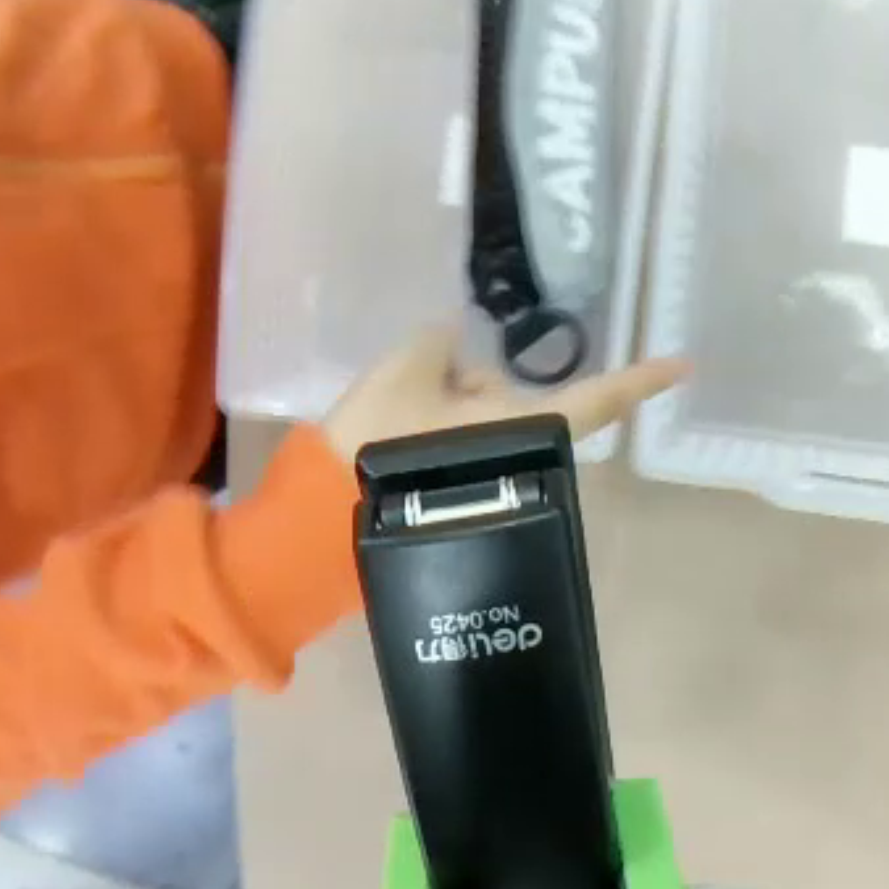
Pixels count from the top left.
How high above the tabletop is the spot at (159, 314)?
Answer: 3.2 cm
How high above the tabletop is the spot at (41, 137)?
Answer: 10.8 cm
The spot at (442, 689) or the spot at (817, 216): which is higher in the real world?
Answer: the spot at (442, 689)
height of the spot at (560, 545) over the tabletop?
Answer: 40.4 cm
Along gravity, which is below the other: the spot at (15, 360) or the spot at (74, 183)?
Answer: the spot at (74, 183)
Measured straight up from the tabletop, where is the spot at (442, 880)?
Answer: 41.0 cm
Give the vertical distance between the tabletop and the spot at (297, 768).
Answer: 0.0 cm
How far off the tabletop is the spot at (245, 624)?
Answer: 24.3 cm
